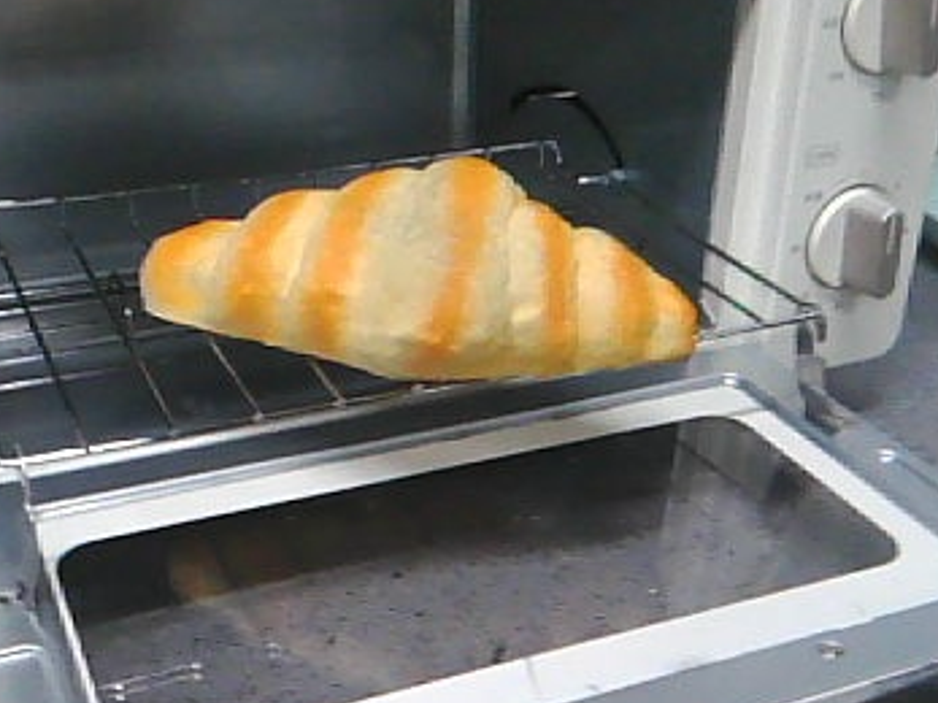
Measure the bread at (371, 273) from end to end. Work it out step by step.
Real size ~ 14.2 cm
Edges: (141, 286), (638, 258)
Size in the image = sqrt((638 - 141)**2 + (286 - 258)**2) = 498 px
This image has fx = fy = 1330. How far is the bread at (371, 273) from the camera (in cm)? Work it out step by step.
Depth = focal length * real size / size in the image = 1330 * 14.2 / 498 = 37.9 cm
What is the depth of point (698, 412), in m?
0.44
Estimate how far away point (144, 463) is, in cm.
40.2
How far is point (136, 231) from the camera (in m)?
0.55
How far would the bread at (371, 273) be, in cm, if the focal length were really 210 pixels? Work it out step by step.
Depth = focal length * real size / size in the image = 210 * 14.2 / 498 = 6.0 cm
